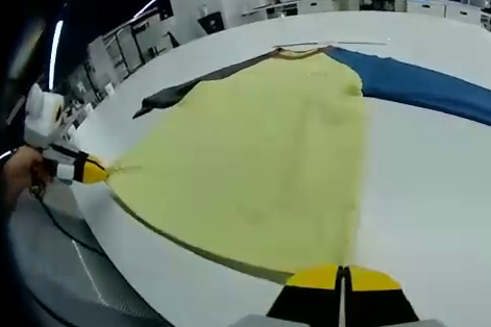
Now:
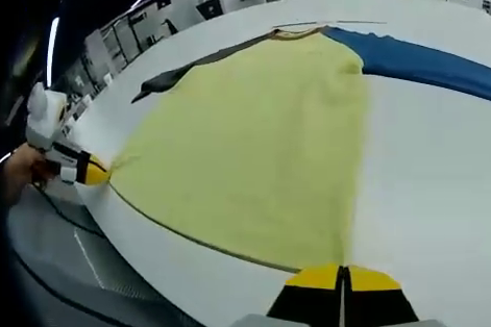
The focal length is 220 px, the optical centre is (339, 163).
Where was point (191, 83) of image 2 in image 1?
[196, 99]
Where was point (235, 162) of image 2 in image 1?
[241, 183]
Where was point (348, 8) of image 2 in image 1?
[349, 27]
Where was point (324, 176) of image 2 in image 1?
[328, 199]
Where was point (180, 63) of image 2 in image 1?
[182, 79]
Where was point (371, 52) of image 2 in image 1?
[372, 74]
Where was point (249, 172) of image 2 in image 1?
[255, 193]
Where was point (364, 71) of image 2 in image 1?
[364, 93]
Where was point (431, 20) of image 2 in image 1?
[429, 39]
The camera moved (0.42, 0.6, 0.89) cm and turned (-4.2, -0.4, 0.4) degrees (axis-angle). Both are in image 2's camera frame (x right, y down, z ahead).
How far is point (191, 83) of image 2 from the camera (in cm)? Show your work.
Same point in image 1: (196, 99)
Lens distortion: too large to triangulate
Depth by eye ~ 31.7 cm
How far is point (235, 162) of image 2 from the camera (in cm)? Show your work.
Same point in image 1: (241, 183)
Lens distortion: too large to triangulate
Depth by eye ~ 18.4 cm
